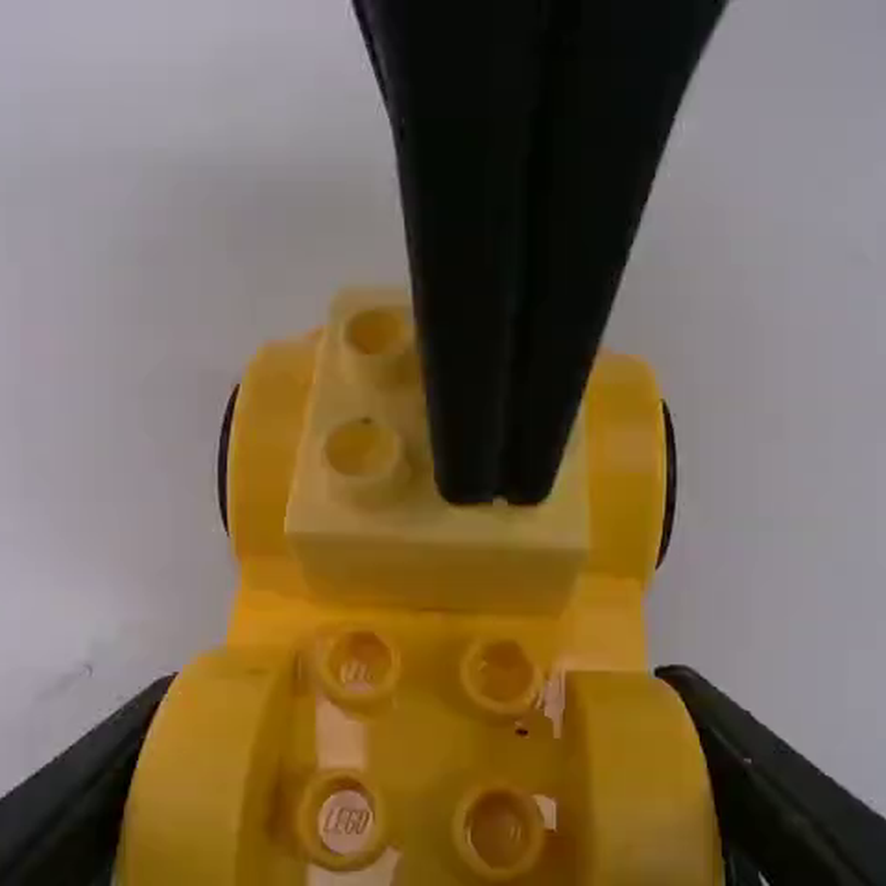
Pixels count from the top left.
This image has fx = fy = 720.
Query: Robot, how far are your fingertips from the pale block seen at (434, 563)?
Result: roughly 27 mm
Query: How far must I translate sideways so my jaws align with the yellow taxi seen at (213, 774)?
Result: left: 20 mm
